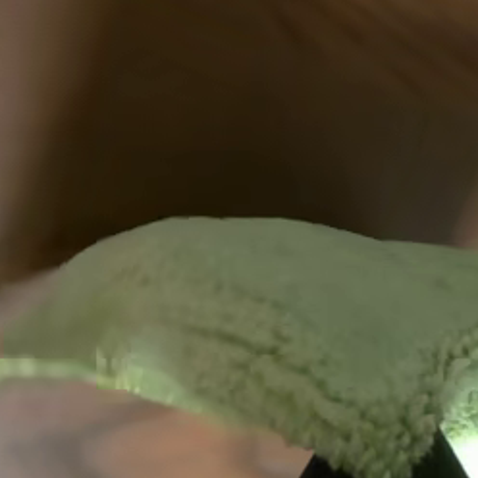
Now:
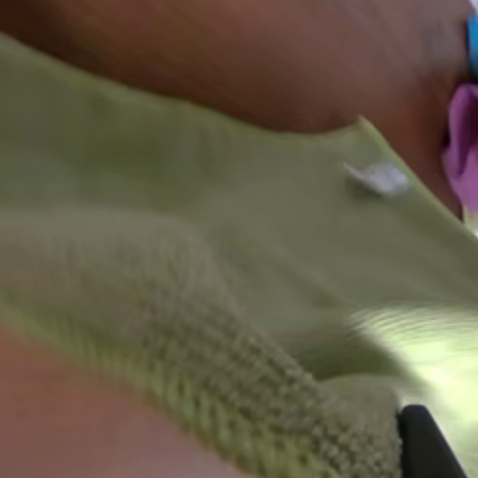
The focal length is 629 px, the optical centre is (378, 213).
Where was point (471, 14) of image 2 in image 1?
out of view
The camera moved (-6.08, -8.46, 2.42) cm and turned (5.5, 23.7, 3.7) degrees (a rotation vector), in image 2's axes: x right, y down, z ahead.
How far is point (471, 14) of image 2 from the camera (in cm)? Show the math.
Match in image 1: out of view, so can't triangulate
Estimated depth ~ 66.5 cm
